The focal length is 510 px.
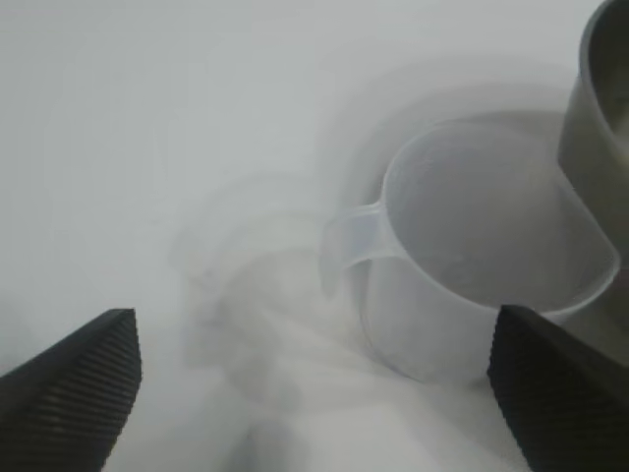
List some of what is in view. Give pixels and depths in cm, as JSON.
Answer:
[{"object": "scoop", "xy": [472, 257], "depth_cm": 24.0}]

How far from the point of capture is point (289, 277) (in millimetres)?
247

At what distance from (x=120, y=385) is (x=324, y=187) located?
18.2 centimetres

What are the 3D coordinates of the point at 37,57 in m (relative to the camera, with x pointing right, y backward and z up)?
(-0.179, -0.324, 0.104)

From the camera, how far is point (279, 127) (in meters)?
0.302

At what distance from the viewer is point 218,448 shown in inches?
7.81

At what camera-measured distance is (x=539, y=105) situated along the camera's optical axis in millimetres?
309

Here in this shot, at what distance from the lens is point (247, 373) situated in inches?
8.56

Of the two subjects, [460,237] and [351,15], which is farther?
[351,15]

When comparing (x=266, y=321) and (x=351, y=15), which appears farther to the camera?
(x=351, y=15)

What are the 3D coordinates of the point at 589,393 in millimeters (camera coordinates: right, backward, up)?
(45, -85, -28)

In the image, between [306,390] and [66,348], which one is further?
[306,390]

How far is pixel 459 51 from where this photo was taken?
0.336m

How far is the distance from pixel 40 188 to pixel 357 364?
0.617 ft

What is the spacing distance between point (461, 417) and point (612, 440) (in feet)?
0.467

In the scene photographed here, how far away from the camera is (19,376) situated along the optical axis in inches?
3.46

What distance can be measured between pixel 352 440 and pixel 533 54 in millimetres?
269

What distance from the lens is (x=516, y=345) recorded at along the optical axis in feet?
0.362
